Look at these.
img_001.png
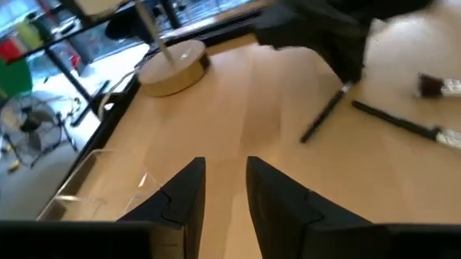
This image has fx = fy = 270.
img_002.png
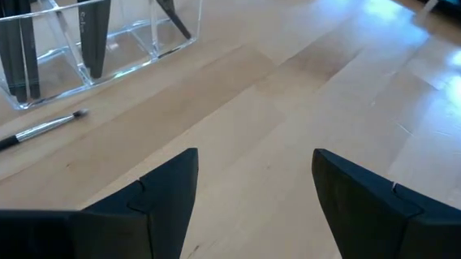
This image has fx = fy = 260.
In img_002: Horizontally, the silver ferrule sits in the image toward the left.
